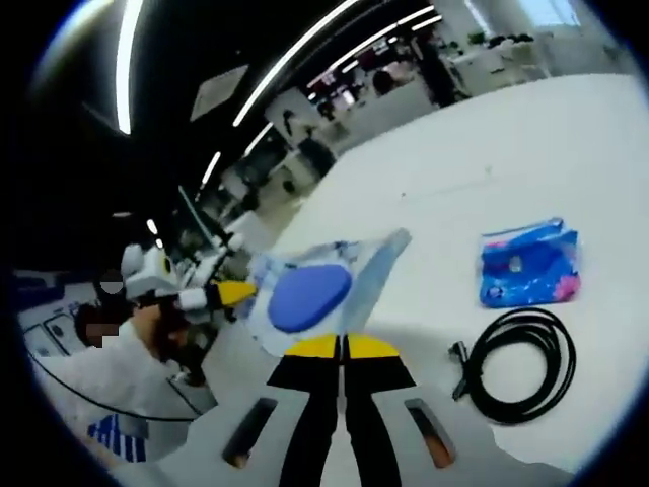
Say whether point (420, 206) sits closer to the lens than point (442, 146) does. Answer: Yes.
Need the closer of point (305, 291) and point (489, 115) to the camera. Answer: point (305, 291)
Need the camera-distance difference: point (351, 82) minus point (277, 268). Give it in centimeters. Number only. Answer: 261
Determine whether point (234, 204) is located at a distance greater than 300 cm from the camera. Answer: Yes.
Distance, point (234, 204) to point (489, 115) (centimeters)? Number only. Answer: 565
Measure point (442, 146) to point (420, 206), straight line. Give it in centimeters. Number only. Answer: 25
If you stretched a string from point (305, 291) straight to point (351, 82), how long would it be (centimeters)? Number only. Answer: 374
